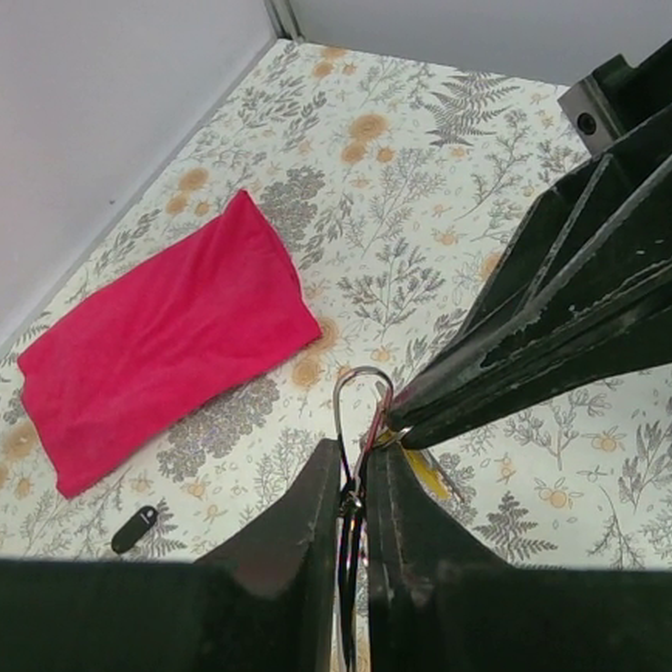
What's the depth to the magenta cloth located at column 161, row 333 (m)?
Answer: 0.599 metres
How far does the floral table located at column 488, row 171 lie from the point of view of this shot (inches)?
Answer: 24.2 inches
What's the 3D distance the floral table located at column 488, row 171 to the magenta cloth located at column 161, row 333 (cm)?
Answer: 36.9 centimetres
